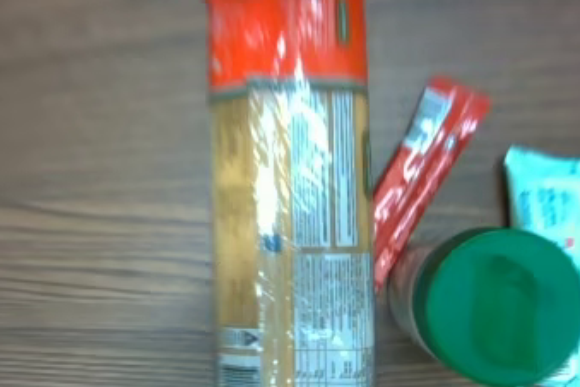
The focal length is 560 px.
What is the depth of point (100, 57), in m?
0.312
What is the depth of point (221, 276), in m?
0.287
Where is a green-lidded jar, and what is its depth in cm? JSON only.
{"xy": [486, 288], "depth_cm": 22.4}
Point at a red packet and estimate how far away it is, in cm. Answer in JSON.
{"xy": [452, 110], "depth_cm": 29.3}
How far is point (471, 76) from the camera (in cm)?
30.3
